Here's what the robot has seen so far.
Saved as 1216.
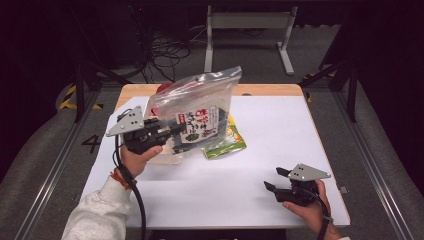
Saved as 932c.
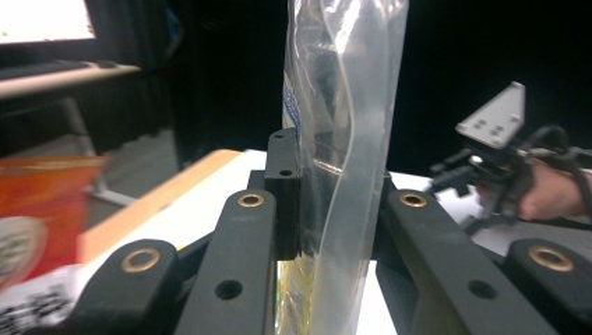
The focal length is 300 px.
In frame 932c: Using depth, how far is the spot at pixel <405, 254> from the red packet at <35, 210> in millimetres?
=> ~250 millimetres
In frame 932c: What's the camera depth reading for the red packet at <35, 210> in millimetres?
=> ~209 millimetres
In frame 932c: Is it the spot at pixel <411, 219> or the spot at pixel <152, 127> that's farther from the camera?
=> The spot at pixel <152, 127>
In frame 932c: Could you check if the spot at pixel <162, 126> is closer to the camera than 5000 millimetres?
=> Yes
